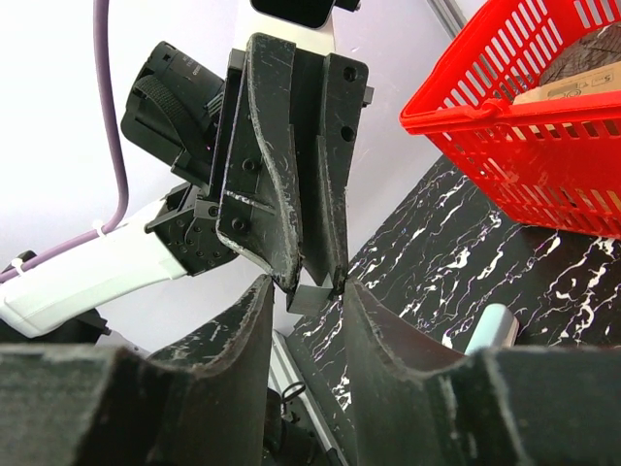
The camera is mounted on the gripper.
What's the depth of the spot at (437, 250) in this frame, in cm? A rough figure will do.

I'd estimate 63 cm.

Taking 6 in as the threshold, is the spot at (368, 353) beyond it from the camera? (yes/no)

No

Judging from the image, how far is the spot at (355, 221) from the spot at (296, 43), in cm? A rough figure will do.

~64 cm

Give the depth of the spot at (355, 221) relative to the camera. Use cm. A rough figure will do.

I'd say 82 cm.

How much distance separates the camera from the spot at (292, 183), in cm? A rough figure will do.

15 cm or so.

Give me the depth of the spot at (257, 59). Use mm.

Around 171 mm.

